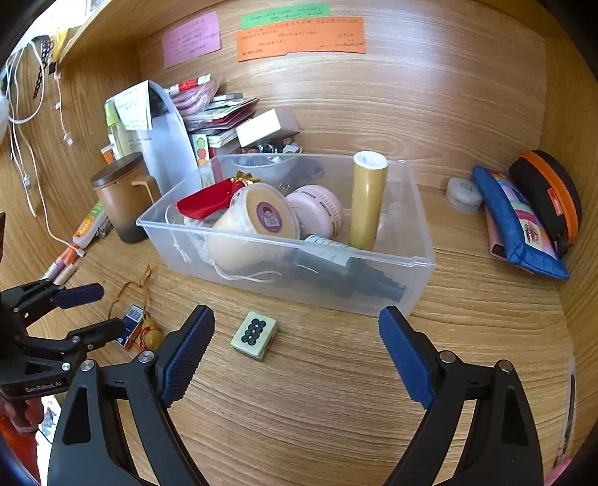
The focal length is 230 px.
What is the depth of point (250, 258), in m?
0.172
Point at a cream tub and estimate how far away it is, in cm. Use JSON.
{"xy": [254, 224], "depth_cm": 16.8}
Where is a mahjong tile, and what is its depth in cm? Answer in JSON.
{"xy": [255, 335], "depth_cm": 16.3}
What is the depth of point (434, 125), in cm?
26.8
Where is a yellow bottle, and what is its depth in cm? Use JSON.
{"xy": [366, 200], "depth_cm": 16.5}
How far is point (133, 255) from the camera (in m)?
0.268
